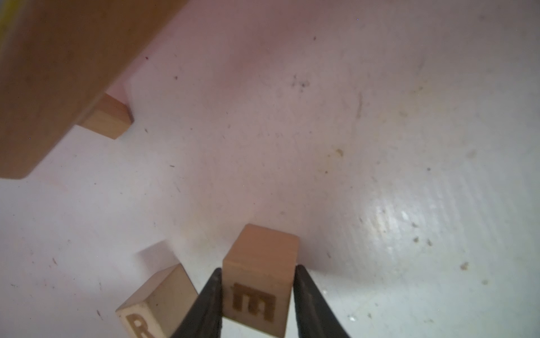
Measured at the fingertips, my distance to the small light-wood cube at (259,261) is 0.02 m.
